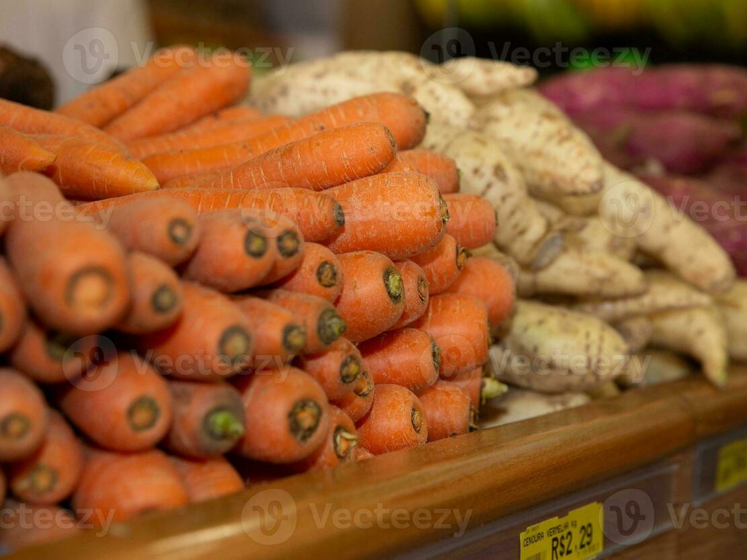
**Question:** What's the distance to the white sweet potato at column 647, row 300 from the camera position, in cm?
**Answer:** 111.8 cm

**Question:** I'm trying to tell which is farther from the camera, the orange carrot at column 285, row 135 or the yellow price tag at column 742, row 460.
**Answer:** the yellow price tag

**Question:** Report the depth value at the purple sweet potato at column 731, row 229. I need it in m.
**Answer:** 1.206 m

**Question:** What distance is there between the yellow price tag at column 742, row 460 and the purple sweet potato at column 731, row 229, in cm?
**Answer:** 20.0 cm

